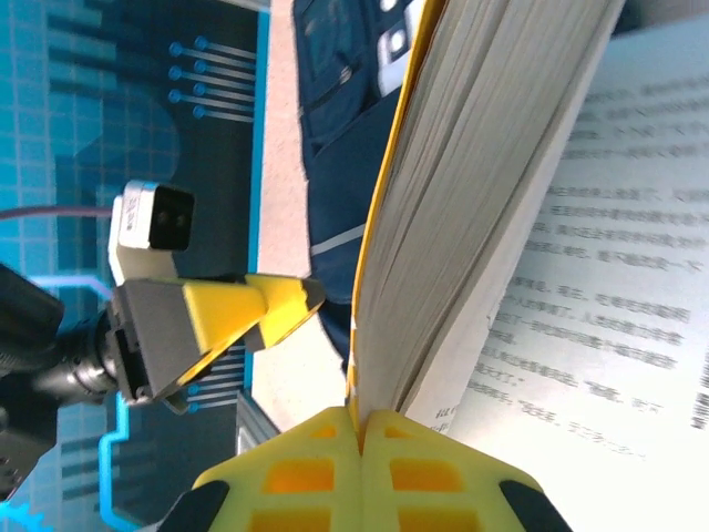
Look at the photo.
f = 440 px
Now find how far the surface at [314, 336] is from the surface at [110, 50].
21.2 inches

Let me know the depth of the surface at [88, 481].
29.1 inches

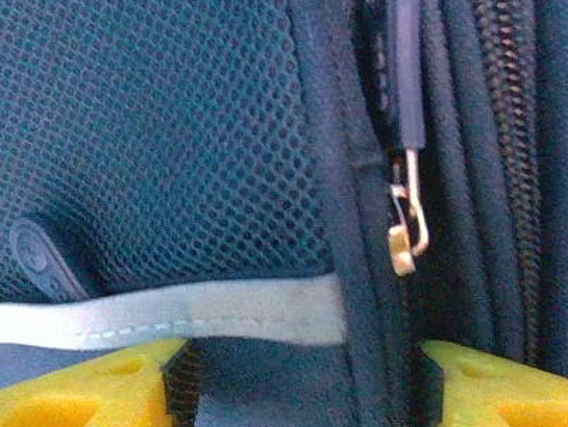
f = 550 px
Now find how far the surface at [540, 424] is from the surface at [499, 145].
1.5 inches

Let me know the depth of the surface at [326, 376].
3.2 inches

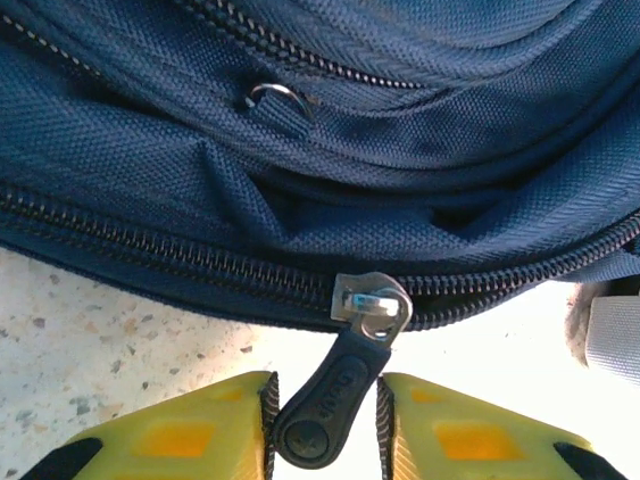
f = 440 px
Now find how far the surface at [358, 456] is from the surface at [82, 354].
3.3 inches

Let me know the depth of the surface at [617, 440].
7.6 inches

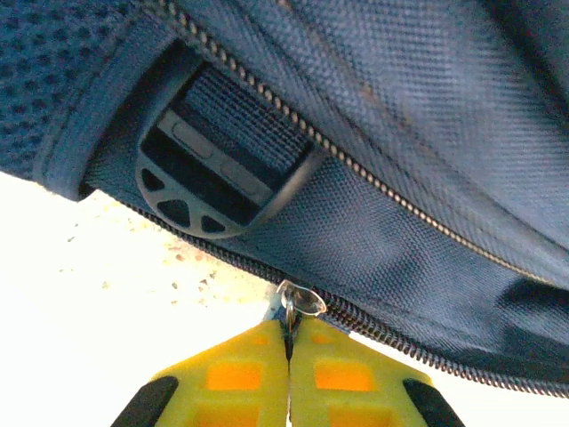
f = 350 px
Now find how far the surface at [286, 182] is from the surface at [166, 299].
2.4 inches

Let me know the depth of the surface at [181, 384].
2.4 inches

